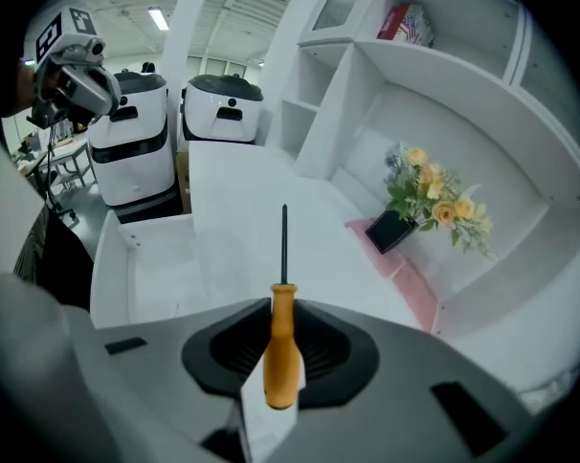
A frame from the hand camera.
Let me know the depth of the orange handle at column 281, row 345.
about 3.9 in

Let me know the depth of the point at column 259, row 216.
about 13.1 in

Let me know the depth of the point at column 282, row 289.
about 4.5 in

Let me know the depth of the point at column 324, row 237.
about 14.4 in

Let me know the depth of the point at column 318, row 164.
about 22.1 in

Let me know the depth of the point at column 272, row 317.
about 4.2 in

